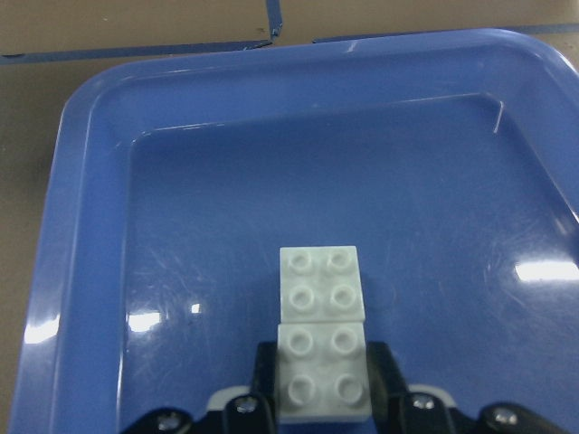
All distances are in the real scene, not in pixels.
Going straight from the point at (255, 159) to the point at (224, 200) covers 31 mm.
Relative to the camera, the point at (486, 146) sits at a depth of 233 mm.
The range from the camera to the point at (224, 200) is 214 mm.
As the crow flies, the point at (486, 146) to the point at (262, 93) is 128 mm.
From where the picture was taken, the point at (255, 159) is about 229 mm away.
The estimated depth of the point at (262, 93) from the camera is 235 mm.
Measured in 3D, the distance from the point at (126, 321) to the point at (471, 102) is 224 mm.
